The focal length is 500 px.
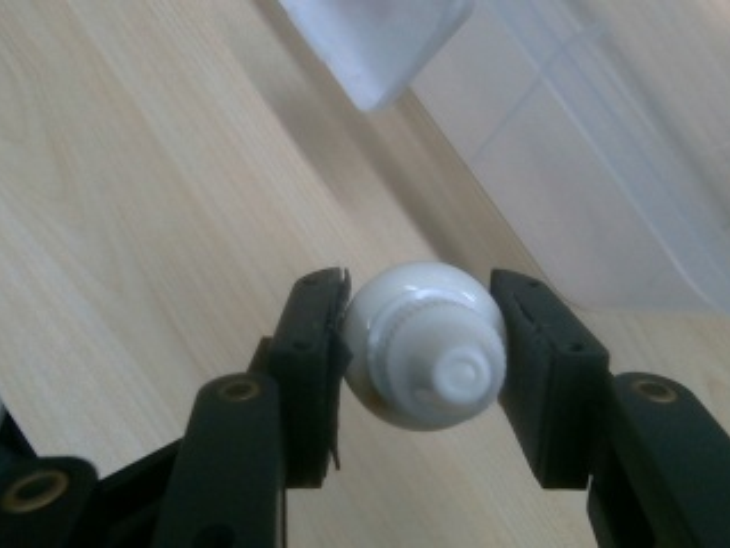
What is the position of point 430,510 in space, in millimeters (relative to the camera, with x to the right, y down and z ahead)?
(27, 99, 206)

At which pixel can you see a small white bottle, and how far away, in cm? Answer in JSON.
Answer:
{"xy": [425, 343], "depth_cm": 7.6}

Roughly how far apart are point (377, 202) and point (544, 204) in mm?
68

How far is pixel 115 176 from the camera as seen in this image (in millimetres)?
208

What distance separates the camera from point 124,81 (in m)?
0.212

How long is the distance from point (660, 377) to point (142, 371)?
0.620 ft

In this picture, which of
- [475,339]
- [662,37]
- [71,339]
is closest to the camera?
[475,339]

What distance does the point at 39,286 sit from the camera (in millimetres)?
203

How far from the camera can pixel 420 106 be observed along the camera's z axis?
0.220 metres

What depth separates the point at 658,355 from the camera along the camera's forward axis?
0.219m

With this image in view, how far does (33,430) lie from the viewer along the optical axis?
19.9 cm

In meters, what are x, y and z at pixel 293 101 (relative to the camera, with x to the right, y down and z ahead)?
(-0.031, -0.075, 0.216)

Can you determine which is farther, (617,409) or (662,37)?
(662,37)

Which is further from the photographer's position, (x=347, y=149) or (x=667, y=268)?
(x=347, y=149)

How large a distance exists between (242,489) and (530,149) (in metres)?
0.154

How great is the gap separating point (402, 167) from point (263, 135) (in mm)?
62

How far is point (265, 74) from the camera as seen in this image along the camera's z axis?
0.216 meters

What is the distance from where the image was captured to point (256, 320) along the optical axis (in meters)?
0.207
